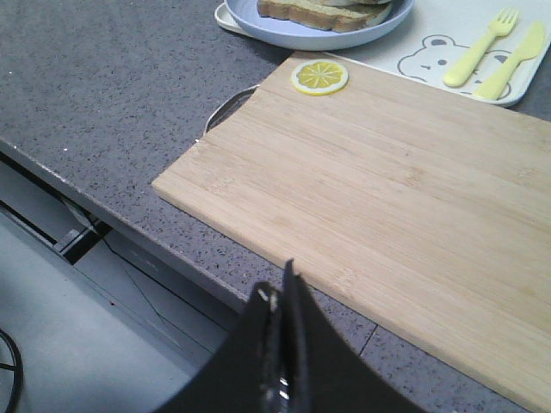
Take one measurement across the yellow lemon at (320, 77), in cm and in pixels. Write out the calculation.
Actual size ≈ 5.8 cm
Endpoints: (291, 77), (348, 77)
Size in the image = 348 - 291 = 57 px
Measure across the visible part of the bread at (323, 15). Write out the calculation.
Actual size ≈ 14.8 cm
Endpoints: (259, 13), (383, 18)
Size in the image = √((383 - 259)² + (18 - 13)²) = 124 px
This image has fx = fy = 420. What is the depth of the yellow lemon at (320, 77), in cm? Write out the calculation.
Depth = focal length × actual size / size in the image = 420 × 5.8 / 57 = 42.7 cm
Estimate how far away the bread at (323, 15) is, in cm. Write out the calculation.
Depth = focal length × actual size / size in the image = 420 × 14.8 / 124 = 50.1 cm
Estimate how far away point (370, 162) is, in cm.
36.1
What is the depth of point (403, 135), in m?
0.377
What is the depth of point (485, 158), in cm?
35.3
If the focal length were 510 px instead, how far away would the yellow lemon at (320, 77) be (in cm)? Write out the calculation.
Depth = focal length × actual size / size in the image = 510 × 5.8 / 57 = 51.9 cm
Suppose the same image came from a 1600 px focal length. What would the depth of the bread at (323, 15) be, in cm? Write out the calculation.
Depth = focal length × actual size / size in the image = 1600 × 14.8 / 124 = 191.0 cm
